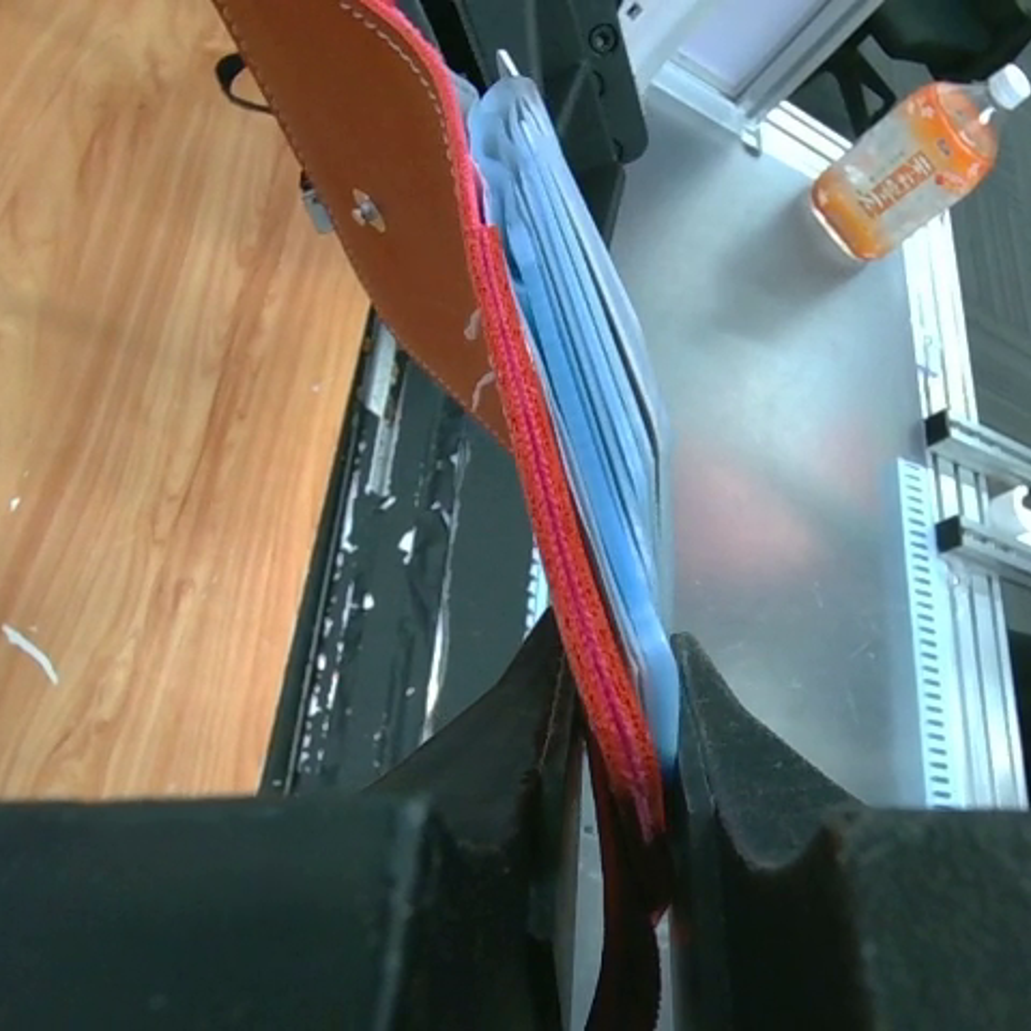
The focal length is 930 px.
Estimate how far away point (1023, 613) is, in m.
1.092
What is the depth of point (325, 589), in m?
0.498
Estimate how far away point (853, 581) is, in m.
0.740
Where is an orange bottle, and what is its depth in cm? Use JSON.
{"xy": [911, 166], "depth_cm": 79.7}
